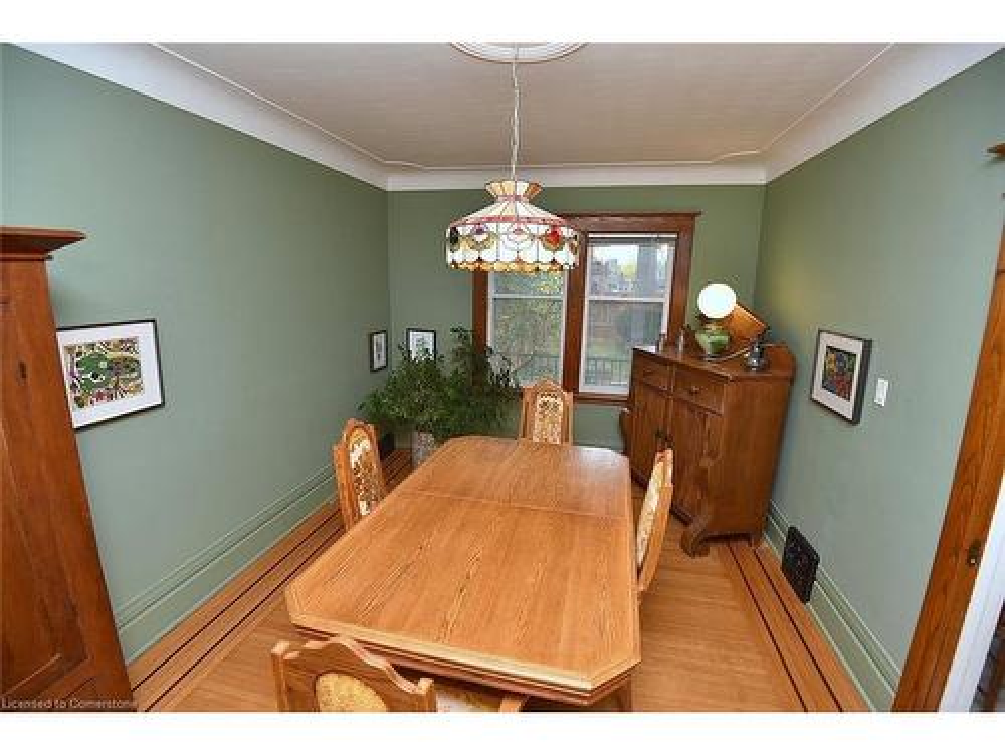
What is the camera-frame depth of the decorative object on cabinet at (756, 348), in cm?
262.5
